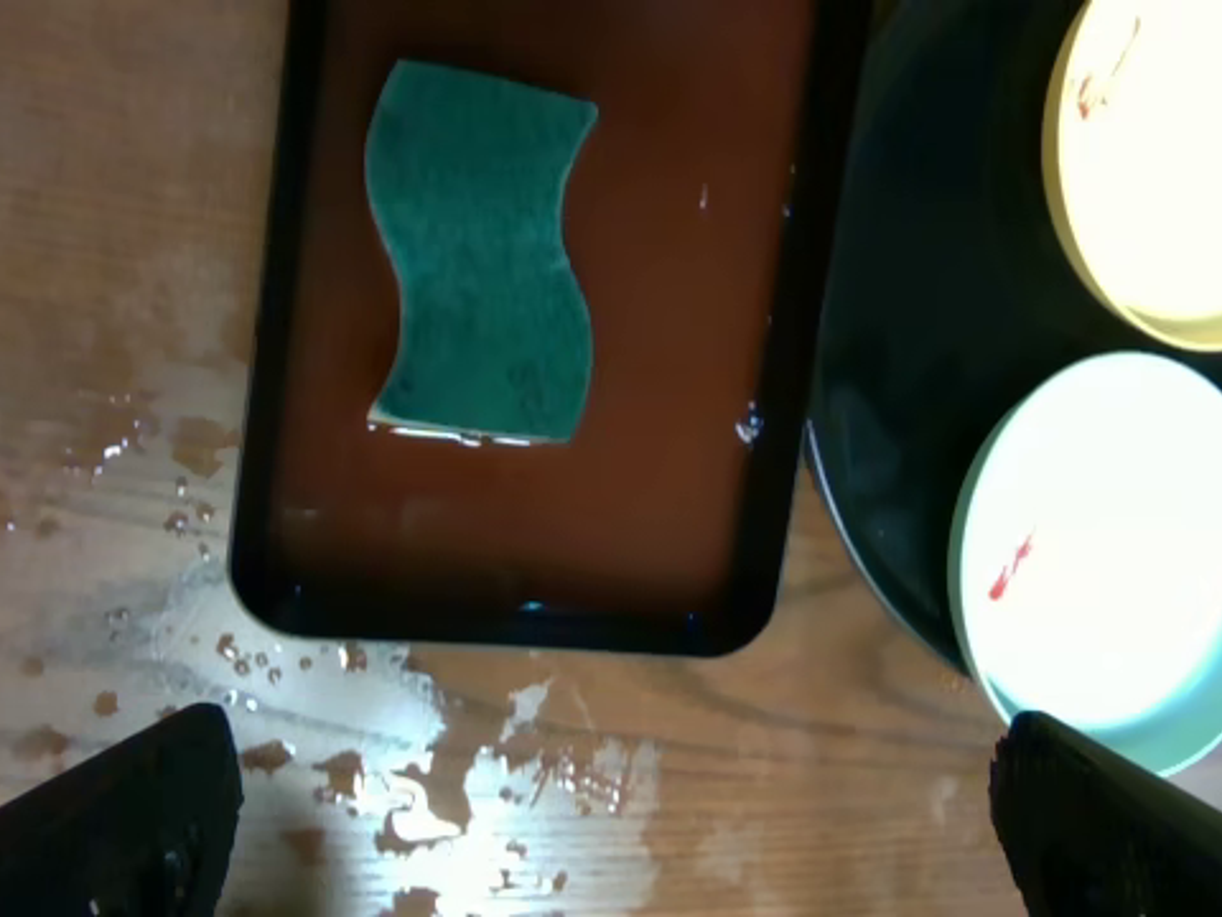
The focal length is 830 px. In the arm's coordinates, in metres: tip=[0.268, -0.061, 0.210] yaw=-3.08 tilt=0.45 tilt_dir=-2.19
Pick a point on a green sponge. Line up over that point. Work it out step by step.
Green sponge: at (477, 138)
Where the gripper would land: (440, 486)
Error right in the picture ~ 0.011 m
Error up in the picture ~ 0.119 m
Picture right, in the arm's axes = (cos(yaw), sin(yaw)) = (cos(-3.08), sin(-3.08)) = (-0.998, -0.062)
Picture up, in the arm's axes = (-sin(yaw), cos(yaw)) = (0.062, -0.998)
Move = error right * picture right + error up * picture up = 0.011 * (-0.998, -0.062) + 0.119 * (0.062, -0.998) = (-0.004, -0.119) m
New position = tip + move = (0.268, -0.061) + (-0.004, -0.119) = (0.264, -0.180) m
Distance to move = sqrt((-0.004)**2 + (-0.119)**2) = 0.119 m
Already lined up (within 0.02 m)? 0.119 >= 0.02, so no
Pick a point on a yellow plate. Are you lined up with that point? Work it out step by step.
Yellow plate: at (1218, 98)
Where the gripper would land: (440, 486)
Error right in the picture ~ 0.347 m
Error up in the picture ~ 0.169 m
Picture right, in the arm's axes = (cos(yaw), sin(yaw)) = (cos(-3.08), sin(-3.08)) = (-0.998, -0.062)
Picture up, in the arm's axes = (-sin(yaw), cos(yaw)) = (0.062, -0.998)
Move = error right * picture right + error up * picture up = 0.347 * (-0.998, -0.062) + 0.169 * (0.062, -0.998) = (-0.336, -0.190) m
New position = tip + move = (0.268, -0.061) + (-0.336, -0.190) = (-0.068, -0.251) m
Distance to move = sqrt((-0.336)**2 + (-0.190)**2) = 0.386 m
Lined up (within 0.02 m)? 0.386 >= 0.02, so no
